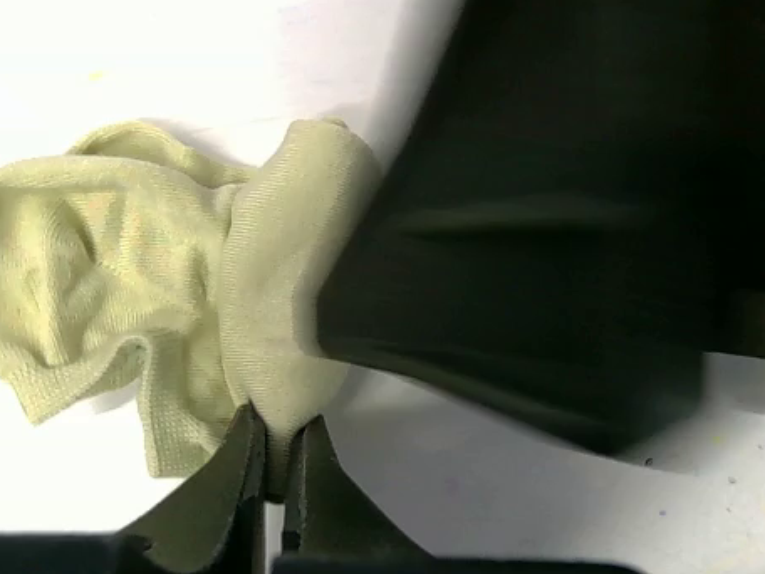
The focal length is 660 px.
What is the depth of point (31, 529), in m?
0.16
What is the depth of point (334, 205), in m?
0.14
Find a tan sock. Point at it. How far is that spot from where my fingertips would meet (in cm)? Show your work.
Where the fingertips would meet: pixel (288, 424), depth ≈ 14.9 cm
Tan sock: pixel (101, 311), depth ≈ 15.2 cm
Forward = object depth − fingertip depth = 15.2 − 14.9 = 0.3 cm
Right of the fingertips ≈ -4.4 cm
Down from the fingertips ≈ -2.6 cm
Straight-line distance = √(forward² + right² + down²) = √(0.3² + (-4.4)² + (-2.6)²) = 5.1 cm
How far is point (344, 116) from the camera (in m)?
0.17
